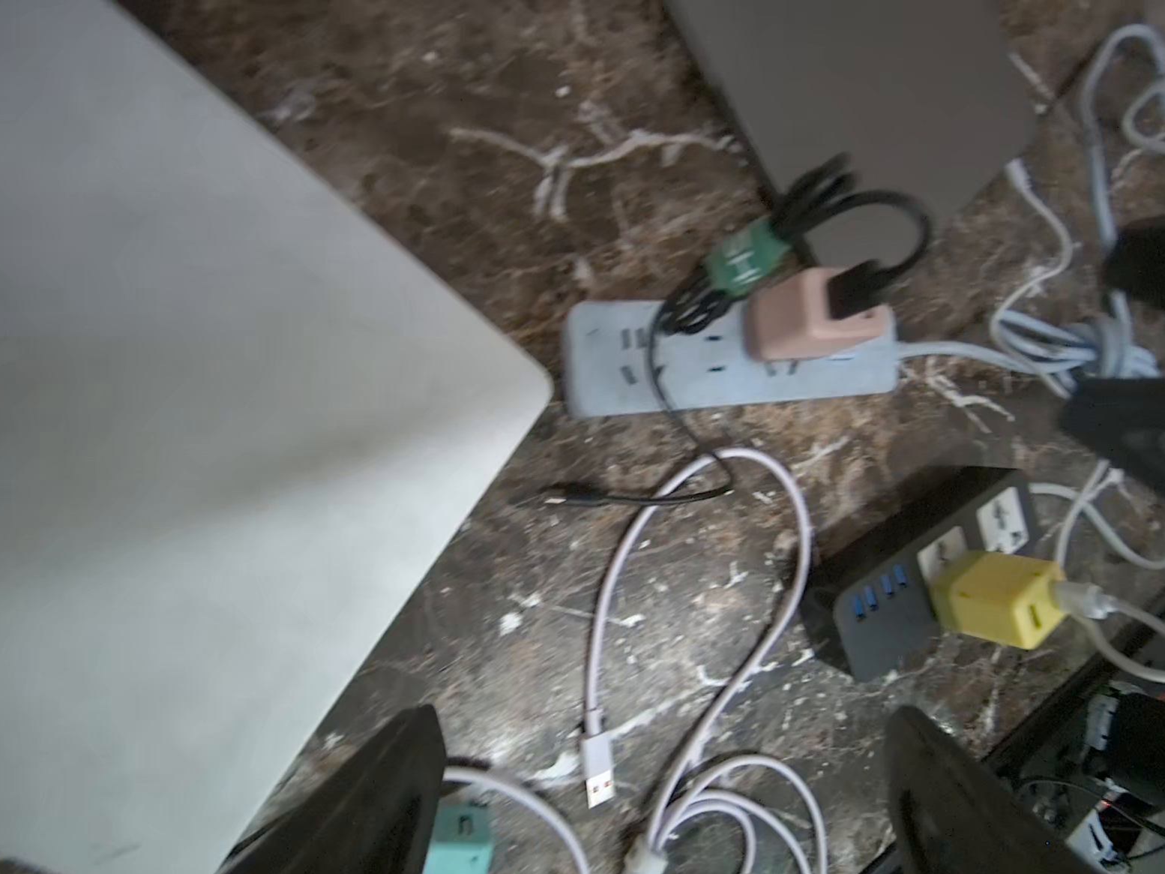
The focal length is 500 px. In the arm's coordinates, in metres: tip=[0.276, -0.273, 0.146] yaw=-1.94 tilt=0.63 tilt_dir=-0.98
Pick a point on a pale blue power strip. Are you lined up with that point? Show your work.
Pale blue power strip: at (711, 373)
Spot straight below the gripper: (537, 581)
Error right in the picture ≈ 0.072 m
Error up in the picture ≈ 0.087 m
Picture right, in the arm's axes = (cos(yaw), sin(yaw)) = (cos(-1.94), sin(-1.94)) = (-0.361, -0.933)
Picture up, in the arm's axes = (-sin(yaw), cos(yaw)) = (0.933, -0.361)
Move = error right × picture right + error up × picture up = 0.072 × (-0.361, -0.933) + 0.087 × (0.933, -0.361) = (0.055, -0.099) m
Target = tip + move = (0.276, -0.273) + (0.055, -0.099) = (0.331, -0.372) m
Length of the move = √(0.055² + (-0.099)²) = 0.113 m
Lined up (within 0.02 m)? 0.113 ≥ 0.02, so no
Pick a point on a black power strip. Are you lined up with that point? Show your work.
Black power strip: at (870, 620)
Spot straight below the gripper: (537, 581)
Error right in the picture ≈ 0.161 m
Error up in the picture ≈ -0.026 m
Picture right, in the arm's axes = (cos(yaw), sin(yaw)) = (cos(-1.94), sin(-1.94)) = (-0.361, -0.933)
Picture up, in the arm's axes = (-sin(yaw), cos(yaw)) = (0.933, -0.361)
Move = error right × picture right + error up × picture up = 0.161 × (-0.361, -0.933) + (-0.026) × (0.933, -0.361) = (-0.082, -0.141) m
Target = tip + move = (0.276, -0.273) + (-0.082, -0.141) = (0.194, -0.414) m
Length of the move = √((-0.082)² + (-0.141)²) = 0.163 m
Lined up (within 0.02 m)? 0.163 ≥ 0.02, so no
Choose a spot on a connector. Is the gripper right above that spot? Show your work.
Connector: at (596, 752)
Spot straight below the gripper: (537, 581)
Error right in the picture ≈ 0.026 m
Error up in the picture ≈ -0.072 m
Picture right, in the arm's axes = (cos(yaw), sin(yaw)) = (cos(-1.94), sin(-1.94)) = (-0.361, -0.933)
Picture up, in the arm's axes = (-sin(yaw), cos(yaw)) = (0.933, -0.361)
Move = error right × picture right + error up × picture up = 0.026 × (-0.361, -0.933) + (-0.072) × (0.933, -0.361) = (-0.077, 0.002) m
Target = tip + move = (0.276, -0.273) + (-0.077, 0.002) = (0.199, -0.271) m
Length of the move = √((-0.077)² + 0.002²) = 0.077 m
Lined up (within 0.02 m)? 0.077 ≥ 0.02, so no
